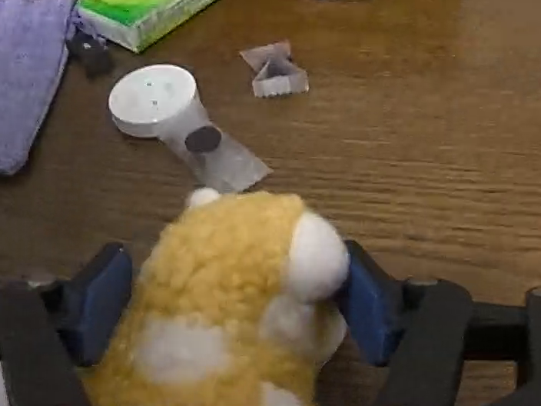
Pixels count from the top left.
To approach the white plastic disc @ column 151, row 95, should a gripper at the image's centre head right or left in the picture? left
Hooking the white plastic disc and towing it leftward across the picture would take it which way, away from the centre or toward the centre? away from the centre
